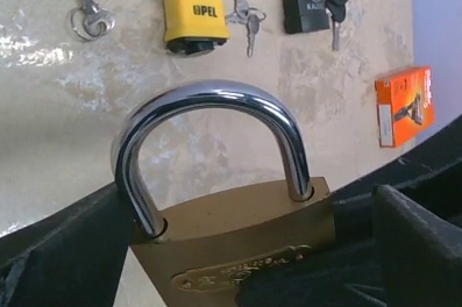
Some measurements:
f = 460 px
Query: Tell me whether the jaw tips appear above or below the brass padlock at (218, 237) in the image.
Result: Above
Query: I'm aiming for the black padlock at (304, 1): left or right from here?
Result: right
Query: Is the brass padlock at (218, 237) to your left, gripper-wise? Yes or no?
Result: Yes
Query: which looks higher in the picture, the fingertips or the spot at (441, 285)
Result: The fingertips
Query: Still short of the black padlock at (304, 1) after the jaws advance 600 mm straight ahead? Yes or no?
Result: No
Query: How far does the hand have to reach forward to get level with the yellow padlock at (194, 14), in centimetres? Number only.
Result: 20
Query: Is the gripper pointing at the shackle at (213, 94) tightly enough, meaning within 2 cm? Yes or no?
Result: No
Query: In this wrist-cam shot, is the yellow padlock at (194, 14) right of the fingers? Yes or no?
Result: No
